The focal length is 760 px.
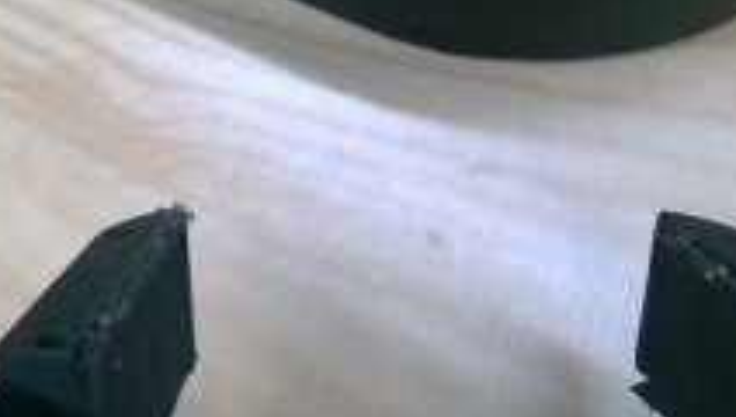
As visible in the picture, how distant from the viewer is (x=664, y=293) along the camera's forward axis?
0.09 metres

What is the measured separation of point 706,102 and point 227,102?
0.297 ft

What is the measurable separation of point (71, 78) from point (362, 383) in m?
0.09

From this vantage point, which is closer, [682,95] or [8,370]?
[8,370]

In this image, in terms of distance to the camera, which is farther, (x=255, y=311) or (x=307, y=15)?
(x=307, y=15)

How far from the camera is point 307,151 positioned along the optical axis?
0.14 meters

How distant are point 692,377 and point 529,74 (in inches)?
2.93

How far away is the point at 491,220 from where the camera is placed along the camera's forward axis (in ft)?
0.44

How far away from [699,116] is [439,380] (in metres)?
0.07

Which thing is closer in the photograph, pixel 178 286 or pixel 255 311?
pixel 178 286

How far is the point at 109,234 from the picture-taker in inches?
3.63

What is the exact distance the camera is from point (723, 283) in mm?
82

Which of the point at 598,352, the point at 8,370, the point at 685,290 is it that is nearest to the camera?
the point at 8,370

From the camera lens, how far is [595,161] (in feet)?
0.45

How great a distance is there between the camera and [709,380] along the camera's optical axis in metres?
0.08

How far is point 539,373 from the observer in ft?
0.40

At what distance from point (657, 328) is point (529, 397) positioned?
31 millimetres

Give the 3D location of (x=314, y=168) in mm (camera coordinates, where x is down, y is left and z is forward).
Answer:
(-7, 10, 141)

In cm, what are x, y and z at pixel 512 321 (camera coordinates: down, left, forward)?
(1.9, -2.4, 12.6)

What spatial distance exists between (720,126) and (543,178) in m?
0.03

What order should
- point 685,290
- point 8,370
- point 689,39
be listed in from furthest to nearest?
point 689,39 → point 685,290 → point 8,370

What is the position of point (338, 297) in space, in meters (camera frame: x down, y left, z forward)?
(0.015, 0.005, 0.129)

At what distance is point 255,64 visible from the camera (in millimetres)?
151
